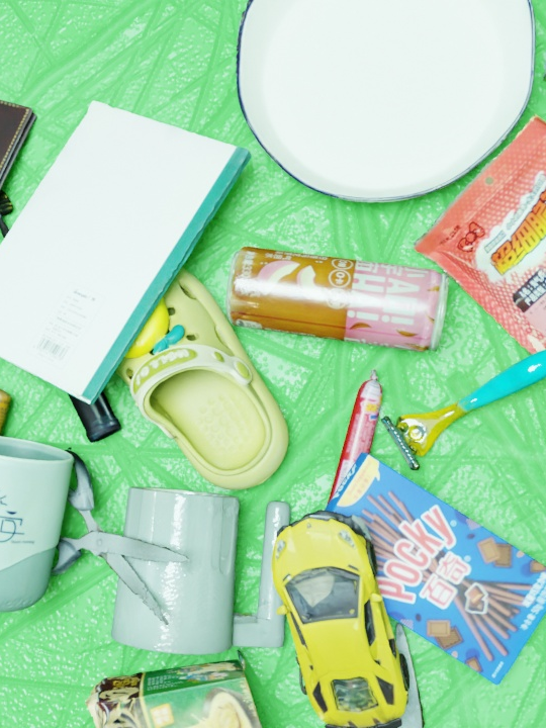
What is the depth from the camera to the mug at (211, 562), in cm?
64.4
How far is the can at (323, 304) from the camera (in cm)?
64.8
